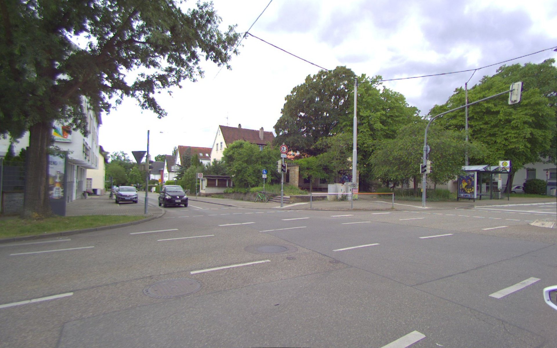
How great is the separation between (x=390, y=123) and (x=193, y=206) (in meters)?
31.6

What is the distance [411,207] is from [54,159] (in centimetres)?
1826

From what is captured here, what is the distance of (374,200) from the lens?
2130 centimetres

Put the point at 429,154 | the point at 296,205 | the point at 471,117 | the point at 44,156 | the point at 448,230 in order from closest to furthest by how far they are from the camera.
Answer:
the point at 448,230
the point at 44,156
the point at 296,205
the point at 429,154
the point at 471,117

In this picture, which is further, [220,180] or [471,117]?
[220,180]

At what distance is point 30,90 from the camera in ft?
28.2

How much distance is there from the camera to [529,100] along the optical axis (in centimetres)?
2762

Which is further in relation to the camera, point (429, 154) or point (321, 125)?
point (321, 125)

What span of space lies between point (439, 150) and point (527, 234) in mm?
15846

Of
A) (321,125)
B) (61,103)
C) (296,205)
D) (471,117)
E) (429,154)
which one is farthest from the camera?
(321,125)

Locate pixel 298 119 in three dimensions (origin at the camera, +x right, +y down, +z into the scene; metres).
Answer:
(2.36, -7.00, 36.76)

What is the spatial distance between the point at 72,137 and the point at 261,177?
1591 centimetres

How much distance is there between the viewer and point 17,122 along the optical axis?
29.1 feet

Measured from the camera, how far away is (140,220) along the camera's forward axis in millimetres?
11296

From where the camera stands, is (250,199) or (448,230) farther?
(250,199)

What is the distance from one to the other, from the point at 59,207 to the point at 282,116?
27.4 m

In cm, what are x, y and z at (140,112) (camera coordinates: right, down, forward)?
(-649, -284, 1319)

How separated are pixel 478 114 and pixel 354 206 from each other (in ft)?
74.5

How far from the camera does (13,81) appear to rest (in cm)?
779

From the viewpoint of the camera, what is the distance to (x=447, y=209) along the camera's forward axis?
1599 cm

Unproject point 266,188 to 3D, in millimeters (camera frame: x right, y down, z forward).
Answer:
(-1294, 1112, 26214)

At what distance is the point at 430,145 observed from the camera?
836 inches

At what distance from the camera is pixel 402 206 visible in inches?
696
